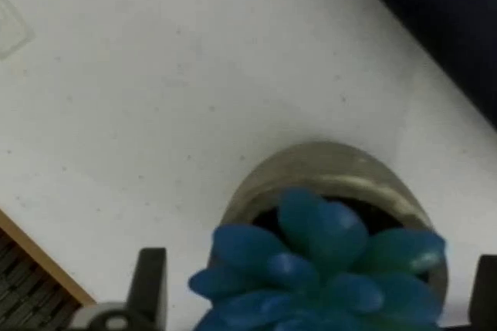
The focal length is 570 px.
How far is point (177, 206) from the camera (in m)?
0.205
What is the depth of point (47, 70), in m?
0.189
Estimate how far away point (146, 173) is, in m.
0.201
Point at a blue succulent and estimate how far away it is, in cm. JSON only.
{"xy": [325, 309], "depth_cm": 13.3}
